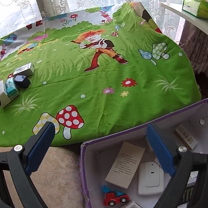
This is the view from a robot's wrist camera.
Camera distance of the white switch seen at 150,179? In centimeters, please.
Roughly 22.6 centimeters
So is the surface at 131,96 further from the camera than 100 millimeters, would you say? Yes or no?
Yes
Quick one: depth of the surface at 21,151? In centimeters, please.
Roughly 6.6 centimeters
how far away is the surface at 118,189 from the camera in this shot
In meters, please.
Roughly 0.235 meters
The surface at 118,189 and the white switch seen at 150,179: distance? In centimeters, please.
Roughly 7.4 centimeters
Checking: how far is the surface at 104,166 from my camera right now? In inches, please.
Roughly 10.7 inches
